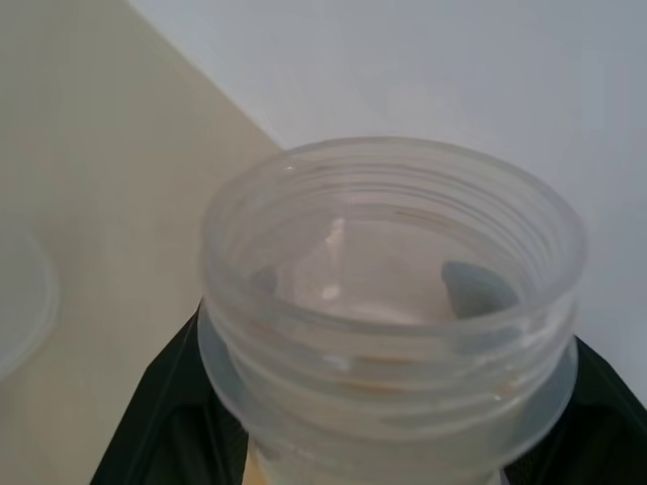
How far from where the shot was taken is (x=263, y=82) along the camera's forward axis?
49.0 cm

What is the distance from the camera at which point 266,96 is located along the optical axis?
1.623 ft

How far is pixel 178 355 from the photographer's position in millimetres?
67

